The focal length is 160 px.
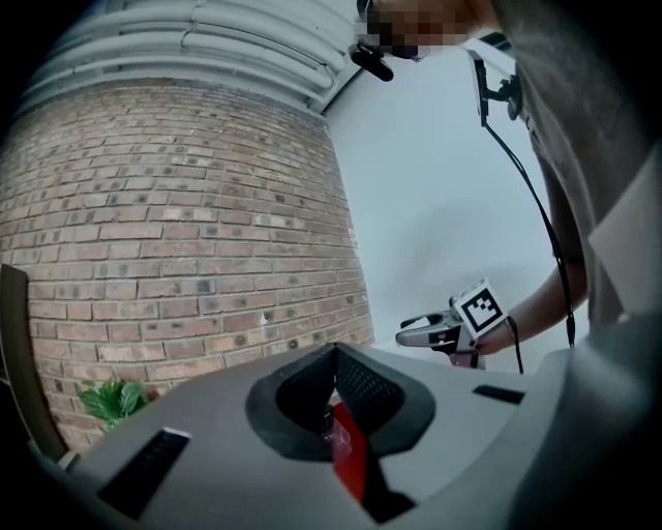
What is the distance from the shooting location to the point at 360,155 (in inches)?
32.79

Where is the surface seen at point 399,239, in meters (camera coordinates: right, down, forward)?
(0.330, -0.125, 0.693)

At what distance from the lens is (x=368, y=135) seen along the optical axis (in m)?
0.781

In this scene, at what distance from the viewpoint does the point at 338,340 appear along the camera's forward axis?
0.642m

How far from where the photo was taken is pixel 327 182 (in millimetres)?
842

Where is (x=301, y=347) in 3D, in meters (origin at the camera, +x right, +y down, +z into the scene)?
(-0.105, 0.302, 0.537)

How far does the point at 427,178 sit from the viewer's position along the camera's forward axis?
0.579m

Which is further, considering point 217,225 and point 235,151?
point 235,151

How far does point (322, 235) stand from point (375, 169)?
1.618ft

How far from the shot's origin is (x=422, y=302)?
0.614 metres

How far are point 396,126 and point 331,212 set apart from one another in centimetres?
62.2

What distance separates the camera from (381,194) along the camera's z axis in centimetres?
75.2

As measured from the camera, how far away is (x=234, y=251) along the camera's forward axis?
47.5cm

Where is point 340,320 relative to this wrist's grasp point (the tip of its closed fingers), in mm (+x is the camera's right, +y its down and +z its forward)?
(42, 190, 565)

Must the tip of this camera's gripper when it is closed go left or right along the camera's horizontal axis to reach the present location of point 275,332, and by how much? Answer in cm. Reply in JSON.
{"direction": "left", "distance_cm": 19.4}

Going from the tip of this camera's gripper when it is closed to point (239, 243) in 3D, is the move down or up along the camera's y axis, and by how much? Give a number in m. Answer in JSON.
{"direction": "up", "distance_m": 0.130}

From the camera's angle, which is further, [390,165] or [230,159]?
[390,165]

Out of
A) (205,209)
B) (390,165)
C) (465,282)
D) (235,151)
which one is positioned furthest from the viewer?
(390,165)

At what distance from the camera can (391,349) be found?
0.707m

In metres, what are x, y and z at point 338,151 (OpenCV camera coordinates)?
(0.064, -0.813, 0.960)

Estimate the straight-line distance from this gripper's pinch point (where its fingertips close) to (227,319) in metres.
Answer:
0.458

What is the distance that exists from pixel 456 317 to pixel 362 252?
64.4 cm

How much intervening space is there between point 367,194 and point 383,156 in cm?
23.0

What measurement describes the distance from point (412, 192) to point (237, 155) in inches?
31.73

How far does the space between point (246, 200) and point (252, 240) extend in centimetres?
17.0

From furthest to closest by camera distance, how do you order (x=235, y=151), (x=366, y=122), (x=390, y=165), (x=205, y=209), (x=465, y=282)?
(x=366, y=122)
(x=390, y=165)
(x=235, y=151)
(x=465, y=282)
(x=205, y=209)
